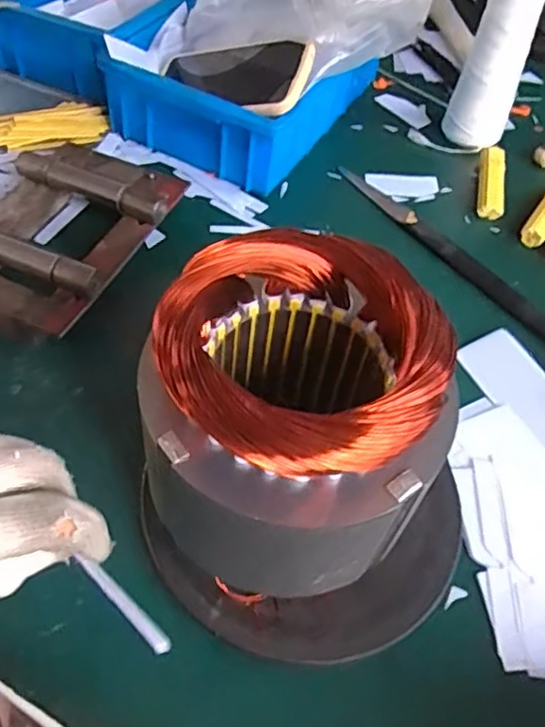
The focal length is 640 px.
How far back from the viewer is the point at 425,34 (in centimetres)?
79.1

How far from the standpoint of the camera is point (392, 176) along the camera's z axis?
2.095 ft

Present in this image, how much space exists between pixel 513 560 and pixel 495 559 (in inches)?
0.42

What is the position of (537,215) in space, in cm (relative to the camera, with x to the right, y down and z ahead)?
(24.1, -13.6, 59.5)

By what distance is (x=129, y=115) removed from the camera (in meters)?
0.613

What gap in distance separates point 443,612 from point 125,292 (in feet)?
1.024

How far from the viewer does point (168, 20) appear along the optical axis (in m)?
0.628

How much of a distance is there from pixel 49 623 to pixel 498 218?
50.3cm

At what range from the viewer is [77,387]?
460 mm

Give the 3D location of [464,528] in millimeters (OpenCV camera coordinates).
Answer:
(119, 102, 414)

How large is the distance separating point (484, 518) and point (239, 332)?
0.208 metres

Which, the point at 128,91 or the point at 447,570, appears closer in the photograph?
the point at 447,570

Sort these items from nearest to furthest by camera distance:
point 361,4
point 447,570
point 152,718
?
1. point 152,718
2. point 447,570
3. point 361,4

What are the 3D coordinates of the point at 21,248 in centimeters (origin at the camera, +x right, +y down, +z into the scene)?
(-19.1, -8.8, 47.0)

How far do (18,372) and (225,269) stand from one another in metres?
0.235

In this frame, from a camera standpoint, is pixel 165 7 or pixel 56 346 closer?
pixel 56 346

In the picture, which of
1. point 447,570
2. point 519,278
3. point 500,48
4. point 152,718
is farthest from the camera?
point 500,48

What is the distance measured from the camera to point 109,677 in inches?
14.21

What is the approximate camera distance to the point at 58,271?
46.5cm

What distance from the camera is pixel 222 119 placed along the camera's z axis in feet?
1.795

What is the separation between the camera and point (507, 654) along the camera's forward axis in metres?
0.376

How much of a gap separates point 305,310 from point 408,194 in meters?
0.335

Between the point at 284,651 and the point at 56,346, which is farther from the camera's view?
the point at 56,346
